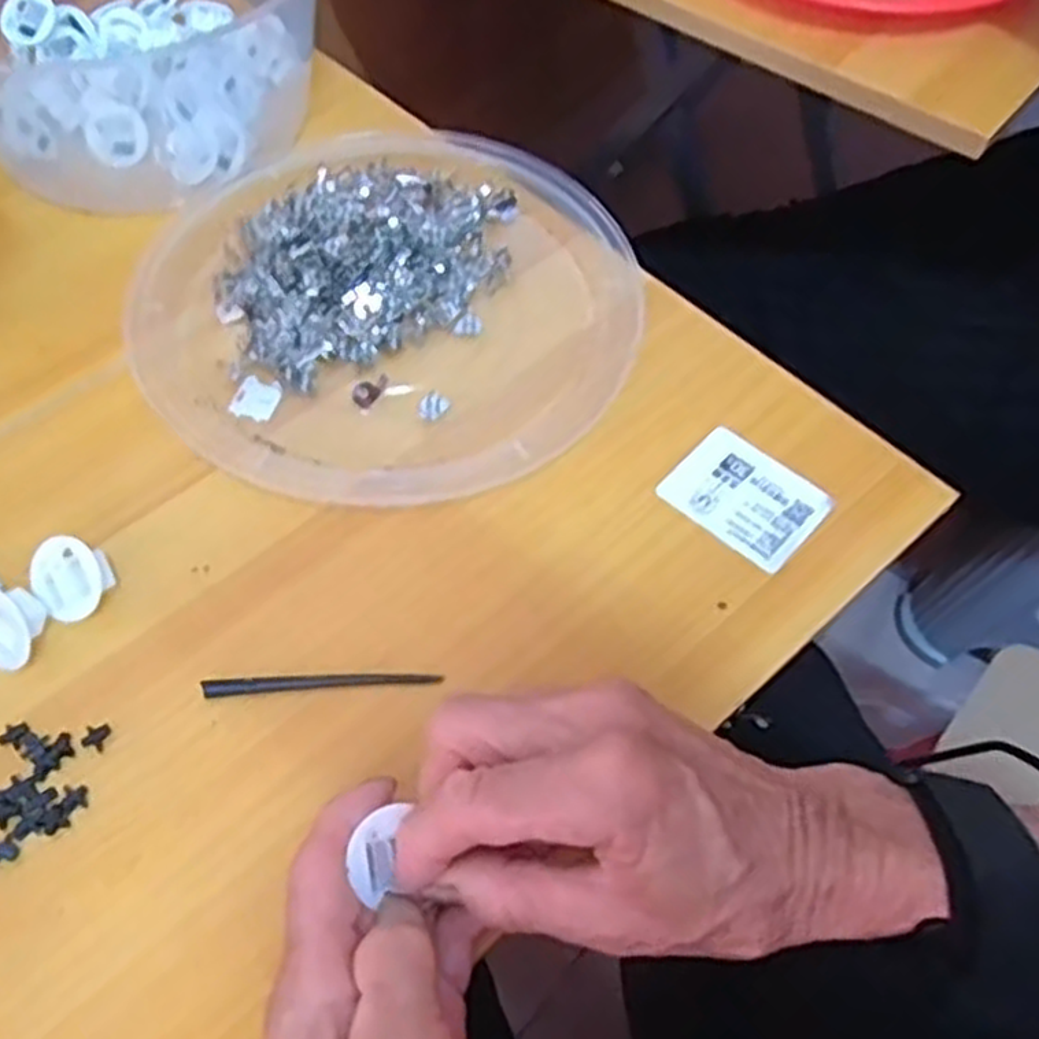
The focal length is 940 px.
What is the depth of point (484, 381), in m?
0.444
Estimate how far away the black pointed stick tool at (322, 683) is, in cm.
35.4
